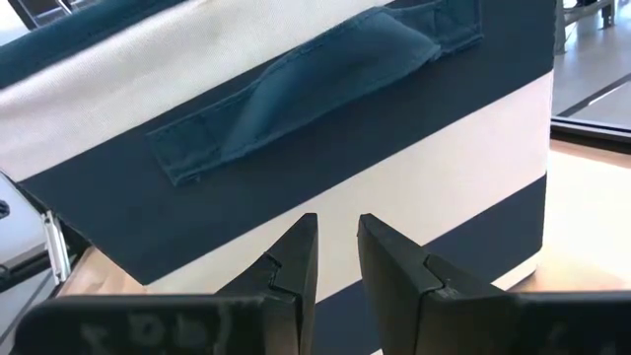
How do I reposition the tool tip sideways and up or down so it's aimed at the handle strap at <315, 80>?
A. left by 1 cm, down by 5 cm B. left by 1 cm, up by 5 cm
B.

Give me the range from the camera to the handle strap at <315, 80>.
A. 18 cm B. 11 cm
B.

